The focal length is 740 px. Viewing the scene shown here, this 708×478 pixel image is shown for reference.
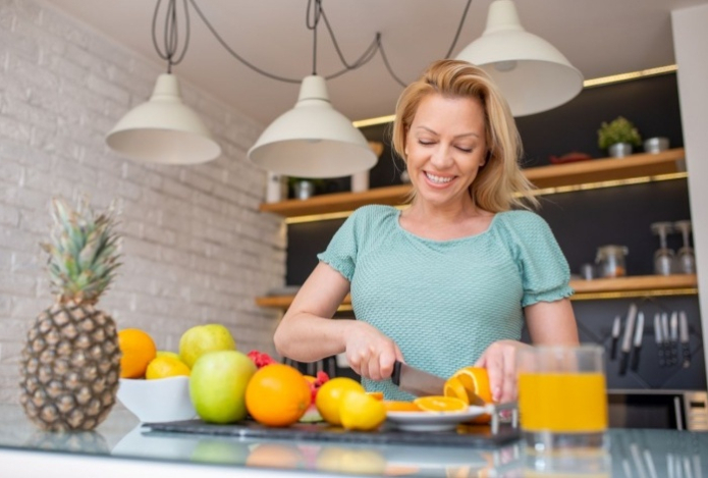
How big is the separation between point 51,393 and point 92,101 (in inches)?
108

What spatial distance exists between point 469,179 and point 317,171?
1.16 m

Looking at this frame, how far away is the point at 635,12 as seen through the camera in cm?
333

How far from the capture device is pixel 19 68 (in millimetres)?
3098

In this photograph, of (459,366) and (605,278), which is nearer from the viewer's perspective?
(459,366)

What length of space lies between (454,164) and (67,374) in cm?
85

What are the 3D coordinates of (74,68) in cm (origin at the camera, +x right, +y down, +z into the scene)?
(-128, -78, 338)

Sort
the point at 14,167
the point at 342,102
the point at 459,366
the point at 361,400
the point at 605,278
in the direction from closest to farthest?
the point at 361,400, the point at 459,366, the point at 14,167, the point at 605,278, the point at 342,102

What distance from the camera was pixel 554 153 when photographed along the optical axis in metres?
4.29

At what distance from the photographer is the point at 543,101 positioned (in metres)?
2.26

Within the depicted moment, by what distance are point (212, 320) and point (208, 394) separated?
323 cm

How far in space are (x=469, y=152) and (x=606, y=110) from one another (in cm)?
296

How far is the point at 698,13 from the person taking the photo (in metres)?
3.29

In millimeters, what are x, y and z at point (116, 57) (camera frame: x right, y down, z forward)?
(-1162, -888, 3609)

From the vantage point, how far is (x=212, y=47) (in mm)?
3656

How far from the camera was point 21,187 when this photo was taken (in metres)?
3.07

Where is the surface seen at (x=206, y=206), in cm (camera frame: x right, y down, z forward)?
(-84, -19, 421)

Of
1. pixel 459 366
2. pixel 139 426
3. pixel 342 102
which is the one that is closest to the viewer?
pixel 139 426

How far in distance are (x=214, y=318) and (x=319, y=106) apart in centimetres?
211

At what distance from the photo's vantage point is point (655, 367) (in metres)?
3.85

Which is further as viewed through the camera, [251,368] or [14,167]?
[14,167]

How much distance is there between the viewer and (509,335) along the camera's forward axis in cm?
151

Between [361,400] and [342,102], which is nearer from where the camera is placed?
[361,400]
